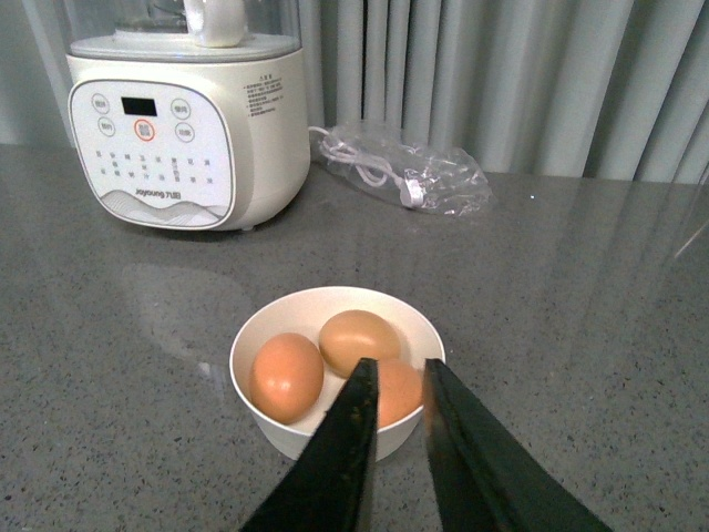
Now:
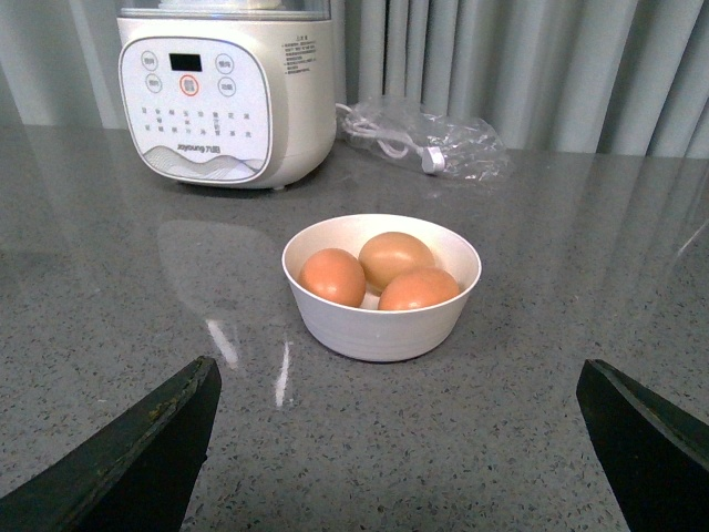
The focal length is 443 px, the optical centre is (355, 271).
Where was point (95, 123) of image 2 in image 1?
[62, 141]
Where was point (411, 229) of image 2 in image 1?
[375, 307]
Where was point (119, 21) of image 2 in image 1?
[68, 59]
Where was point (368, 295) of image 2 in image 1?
[328, 378]
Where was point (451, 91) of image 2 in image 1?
[433, 113]
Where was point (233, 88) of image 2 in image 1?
[191, 133]
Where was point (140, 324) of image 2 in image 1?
[81, 417]
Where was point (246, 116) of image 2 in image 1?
[207, 163]
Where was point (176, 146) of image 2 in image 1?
[134, 191]
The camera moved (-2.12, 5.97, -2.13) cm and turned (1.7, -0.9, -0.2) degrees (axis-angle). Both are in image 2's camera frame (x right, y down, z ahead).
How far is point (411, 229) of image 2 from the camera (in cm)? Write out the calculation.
In image 1: (375, 307)
Lens distortion: small
Corrected for the turn = (375, 307) rotated by (-1.7, 0.9, 0.2) degrees = (382, 320)
Shift in y = 320 − 229 = 91 px
Pixels from centre = 320 − 271 = 49 px
Depth = (focal length × move down − pixels from centre × move ahead) ÷ shift = (443 × 5.97 − 49 × (-2.13)) ÷ 91 = (2644.71 − (-104.37)) ÷ 91 = 2749.08 ÷ 91 = 30.2 cm
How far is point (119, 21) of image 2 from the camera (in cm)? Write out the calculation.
In image 1: (68, 59)
Lens distortion: small
Corrected for the turn = (68, 59) rotated by (-1.7, 0.9, 0.2) degrees = (82, 76)
Shift in y = 76 − 21 = 55 px
Pixels from centre = 76 − 271 = -195 px
Depth = (focal length × move down − pixels from centre × move ahead) ÷ shift = (443 × 5.97 − (-195) × (-2.13)) ÷ 55 = (2644.71 − 415.35) ÷ 55 = 2229.36 ÷ 55 = 40.5 cm
